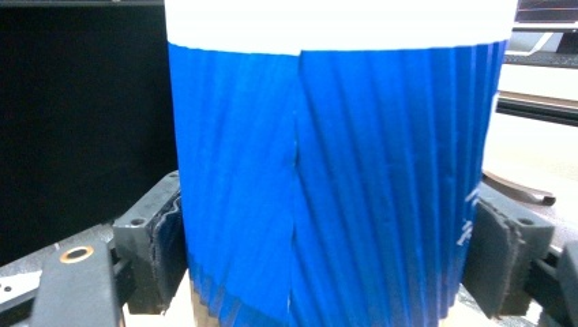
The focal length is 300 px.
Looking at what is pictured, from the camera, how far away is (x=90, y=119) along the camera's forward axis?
1101mm

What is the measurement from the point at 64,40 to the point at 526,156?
1.73m

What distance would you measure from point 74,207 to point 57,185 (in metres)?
0.12

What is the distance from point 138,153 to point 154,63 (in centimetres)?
39.1

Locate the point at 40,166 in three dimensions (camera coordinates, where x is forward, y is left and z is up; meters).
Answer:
(1.050, 0.887, -0.013)

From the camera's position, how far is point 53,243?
1188mm

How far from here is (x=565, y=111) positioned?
804 mm

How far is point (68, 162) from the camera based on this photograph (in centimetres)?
111.1

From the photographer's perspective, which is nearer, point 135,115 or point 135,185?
point 135,115

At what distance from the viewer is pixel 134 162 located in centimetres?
129.1

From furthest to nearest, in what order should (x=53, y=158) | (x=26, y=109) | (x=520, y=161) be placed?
(x=520, y=161)
(x=53, y=158)
(x=26, y=109)

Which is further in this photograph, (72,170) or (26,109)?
(72,170)

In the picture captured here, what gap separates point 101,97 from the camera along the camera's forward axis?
109.6cm

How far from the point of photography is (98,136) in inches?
45.14

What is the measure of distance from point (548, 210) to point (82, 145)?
2.20 metres

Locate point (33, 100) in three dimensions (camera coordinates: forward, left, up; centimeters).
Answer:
(96.1, 83.3, 20.6)

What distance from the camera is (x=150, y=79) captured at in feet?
3.92
